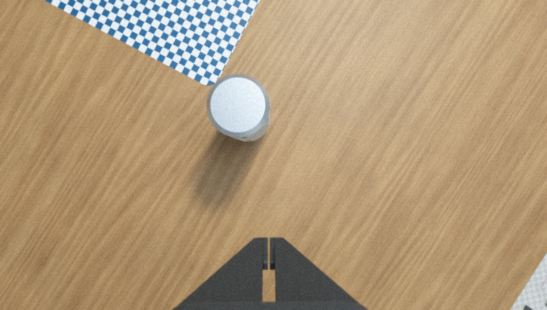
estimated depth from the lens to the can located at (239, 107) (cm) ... 29
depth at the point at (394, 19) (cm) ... 42
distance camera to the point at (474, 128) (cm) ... 43
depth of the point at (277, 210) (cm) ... 43
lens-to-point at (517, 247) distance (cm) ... 43
